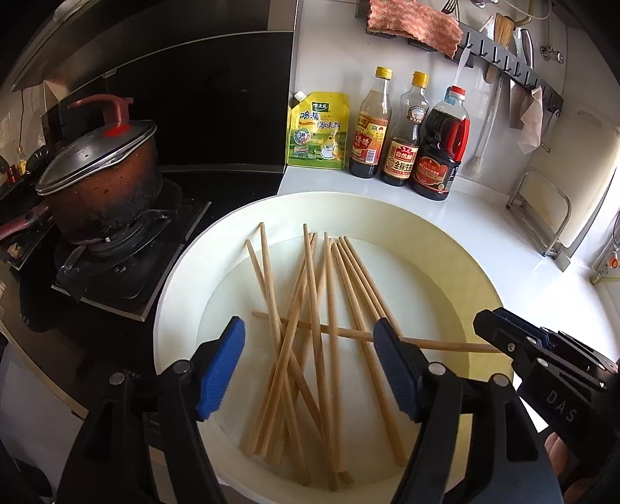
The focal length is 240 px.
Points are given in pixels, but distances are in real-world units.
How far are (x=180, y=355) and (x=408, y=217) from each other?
0.260m

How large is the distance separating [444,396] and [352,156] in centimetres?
48.4

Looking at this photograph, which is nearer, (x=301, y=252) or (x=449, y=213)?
(x=301, y=252)

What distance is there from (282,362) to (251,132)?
1.387ft

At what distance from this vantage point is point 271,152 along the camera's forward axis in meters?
0.443

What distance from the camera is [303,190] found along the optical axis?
42.1 centimetres

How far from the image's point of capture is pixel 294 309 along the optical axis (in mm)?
199

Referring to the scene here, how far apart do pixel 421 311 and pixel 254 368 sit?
0.172 meters

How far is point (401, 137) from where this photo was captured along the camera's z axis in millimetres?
411

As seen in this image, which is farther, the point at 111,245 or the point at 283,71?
the point at 283,71

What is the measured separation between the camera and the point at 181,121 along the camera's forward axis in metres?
0.384

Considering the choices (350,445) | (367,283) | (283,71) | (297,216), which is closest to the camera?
(350,445)

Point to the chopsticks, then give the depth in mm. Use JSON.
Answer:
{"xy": [329, 310], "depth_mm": 204}

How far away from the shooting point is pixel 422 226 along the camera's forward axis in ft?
0.805

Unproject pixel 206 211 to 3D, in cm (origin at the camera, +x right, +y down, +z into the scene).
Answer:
(-16.4, -7.7, 34.8)

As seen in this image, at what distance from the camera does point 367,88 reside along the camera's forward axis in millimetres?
398

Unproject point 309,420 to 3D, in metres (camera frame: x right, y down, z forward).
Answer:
(0.000, 0.114, 0.142)

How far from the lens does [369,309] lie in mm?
215
